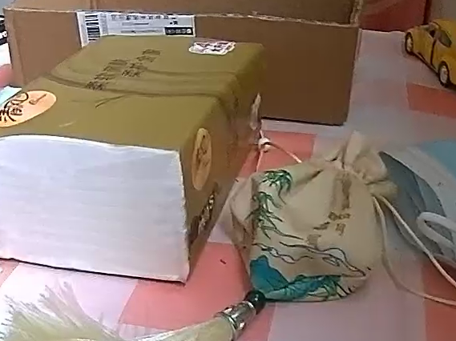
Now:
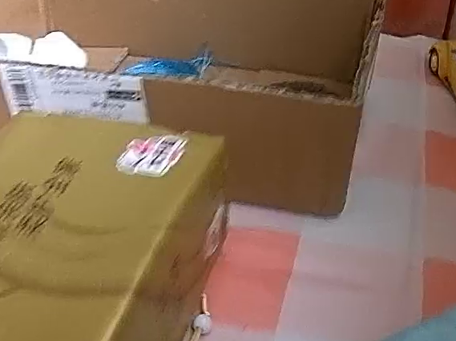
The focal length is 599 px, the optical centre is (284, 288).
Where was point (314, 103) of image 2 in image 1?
[323, 26]
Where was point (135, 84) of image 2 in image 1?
[189, 21]
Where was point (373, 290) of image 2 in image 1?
hidden
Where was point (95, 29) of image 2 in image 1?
hidden
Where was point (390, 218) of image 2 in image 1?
[384, 125]
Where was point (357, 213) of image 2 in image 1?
[357, 124]
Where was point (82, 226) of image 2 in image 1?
[171, 72]
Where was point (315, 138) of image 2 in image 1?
[325, 55]
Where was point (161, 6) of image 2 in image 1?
out of view
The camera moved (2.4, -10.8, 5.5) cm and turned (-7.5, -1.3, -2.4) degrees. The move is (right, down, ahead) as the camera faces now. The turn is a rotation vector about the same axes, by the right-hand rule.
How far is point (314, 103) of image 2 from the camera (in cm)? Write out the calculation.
In image 1: (323, 26)
Lens distortion: too large to triangulate
Estimated depth ~ 23.0 cm
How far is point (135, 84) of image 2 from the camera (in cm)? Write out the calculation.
In image 1: (189, 21)
Lens distortion: too large to triangulate
Estimated depth ~ 24.0 cm
